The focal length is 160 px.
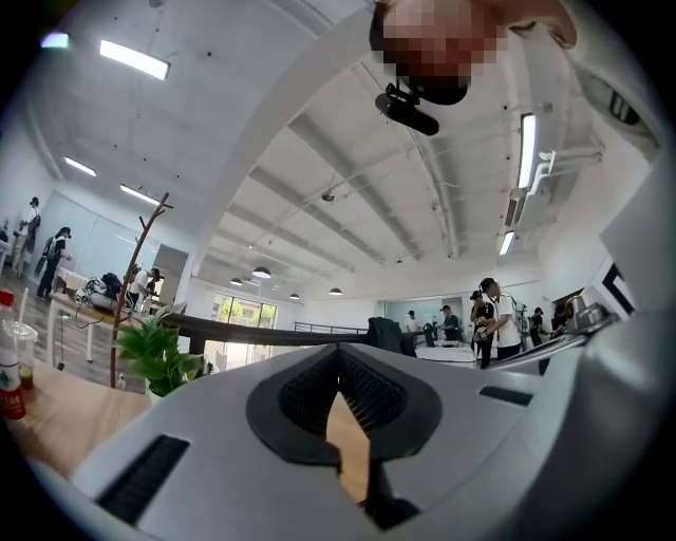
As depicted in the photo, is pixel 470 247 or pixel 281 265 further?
pixel 281 265

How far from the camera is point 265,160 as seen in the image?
2492 millimetres

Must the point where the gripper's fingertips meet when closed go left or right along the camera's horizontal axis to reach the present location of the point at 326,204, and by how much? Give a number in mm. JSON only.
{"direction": "left", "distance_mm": 269}

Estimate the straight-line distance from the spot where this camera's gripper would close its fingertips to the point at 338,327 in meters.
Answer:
5.996

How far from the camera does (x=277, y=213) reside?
398.0cm

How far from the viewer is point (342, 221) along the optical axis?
4.130m

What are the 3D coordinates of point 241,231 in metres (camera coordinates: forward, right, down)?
(4.539, -3.064, -1.175)

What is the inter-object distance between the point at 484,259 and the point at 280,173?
609.8 centimetres

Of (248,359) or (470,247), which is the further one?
(248,359)

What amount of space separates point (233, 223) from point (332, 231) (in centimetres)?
293.6

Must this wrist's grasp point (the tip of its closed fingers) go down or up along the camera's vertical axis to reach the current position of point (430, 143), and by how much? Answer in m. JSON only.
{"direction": "up", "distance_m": 1.847}

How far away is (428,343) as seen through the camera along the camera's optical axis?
8.268 feet

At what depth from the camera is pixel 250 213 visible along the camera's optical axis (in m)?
3.939

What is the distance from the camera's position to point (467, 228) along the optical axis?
333.4 centimetres

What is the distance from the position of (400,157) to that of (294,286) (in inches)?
233.93

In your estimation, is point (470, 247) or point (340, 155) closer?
point (340, 155)

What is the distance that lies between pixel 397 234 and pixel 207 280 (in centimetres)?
683.3

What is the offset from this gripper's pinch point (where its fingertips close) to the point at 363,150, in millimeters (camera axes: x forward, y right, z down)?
(2087, 407, -1955)

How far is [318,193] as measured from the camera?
10.793 ft

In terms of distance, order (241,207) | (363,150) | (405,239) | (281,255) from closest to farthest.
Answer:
(363,150) < (241,207) < (405,239) < (281,255)

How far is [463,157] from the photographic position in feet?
5.862

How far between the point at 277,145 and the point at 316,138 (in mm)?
725

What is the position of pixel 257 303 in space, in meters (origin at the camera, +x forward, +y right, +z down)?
(5.727, -3.136, 1.358)

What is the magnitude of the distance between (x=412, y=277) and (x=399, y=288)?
0.602m

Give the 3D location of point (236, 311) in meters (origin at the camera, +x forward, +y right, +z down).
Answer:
(5.325, -3.851, 1.602)

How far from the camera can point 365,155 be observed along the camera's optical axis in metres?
2.287

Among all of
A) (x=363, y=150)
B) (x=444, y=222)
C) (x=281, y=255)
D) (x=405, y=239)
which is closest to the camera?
(x=363, y=150)
